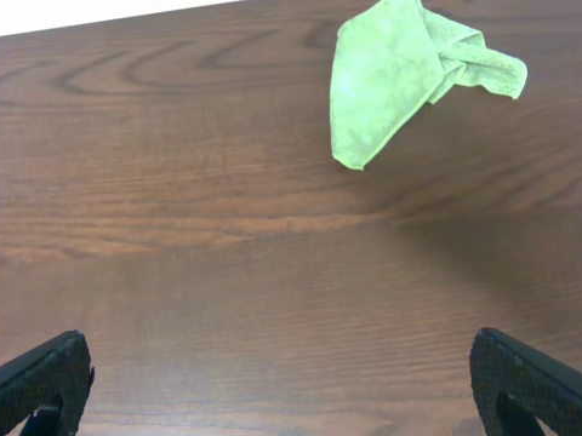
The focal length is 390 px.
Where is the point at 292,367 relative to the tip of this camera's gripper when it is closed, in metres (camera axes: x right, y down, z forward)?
(0.006, 0.101, 0.263)

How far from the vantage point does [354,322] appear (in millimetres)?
369

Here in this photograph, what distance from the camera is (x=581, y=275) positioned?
1.225ft

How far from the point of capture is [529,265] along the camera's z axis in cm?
37.9

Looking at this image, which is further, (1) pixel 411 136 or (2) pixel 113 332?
(1) pixel 411 136

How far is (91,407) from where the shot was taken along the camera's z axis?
35.3cm

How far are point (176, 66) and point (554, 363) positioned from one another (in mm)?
516

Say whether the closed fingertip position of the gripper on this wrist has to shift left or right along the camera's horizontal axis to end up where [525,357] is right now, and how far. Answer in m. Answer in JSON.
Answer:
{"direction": "right", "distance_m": 0.050}

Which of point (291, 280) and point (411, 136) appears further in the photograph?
point (411, 136)

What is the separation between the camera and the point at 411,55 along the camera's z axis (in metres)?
0.43

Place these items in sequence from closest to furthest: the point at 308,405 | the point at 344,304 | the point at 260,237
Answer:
the point at 308,405
the point at 344,304
the point at 260,237

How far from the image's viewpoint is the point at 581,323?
35.8 centimetres

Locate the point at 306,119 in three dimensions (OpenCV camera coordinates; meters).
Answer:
(0.017, -0.114, 0.455)

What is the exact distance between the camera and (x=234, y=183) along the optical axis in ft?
1.41

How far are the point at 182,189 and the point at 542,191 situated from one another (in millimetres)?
375

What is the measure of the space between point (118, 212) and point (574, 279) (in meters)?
0.46

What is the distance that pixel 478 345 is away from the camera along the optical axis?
9.2cm

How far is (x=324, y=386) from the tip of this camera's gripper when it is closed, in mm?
282

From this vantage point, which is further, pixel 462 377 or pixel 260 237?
pixel 260 237

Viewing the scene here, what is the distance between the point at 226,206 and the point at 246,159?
0.199 feet

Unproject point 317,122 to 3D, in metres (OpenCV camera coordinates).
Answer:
(0.029, -0.109, 0.452)

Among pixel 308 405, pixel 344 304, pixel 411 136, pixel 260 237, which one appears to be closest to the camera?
pixel 308 405

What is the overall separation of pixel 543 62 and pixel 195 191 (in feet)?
1.40

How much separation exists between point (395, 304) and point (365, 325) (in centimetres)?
3.5

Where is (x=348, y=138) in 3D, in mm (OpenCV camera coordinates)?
(61, -85, 426)

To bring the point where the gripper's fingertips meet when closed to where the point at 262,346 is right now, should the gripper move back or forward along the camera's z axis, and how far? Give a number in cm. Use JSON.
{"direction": "forward", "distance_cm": 27.0}

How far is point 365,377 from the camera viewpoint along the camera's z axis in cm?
35.2
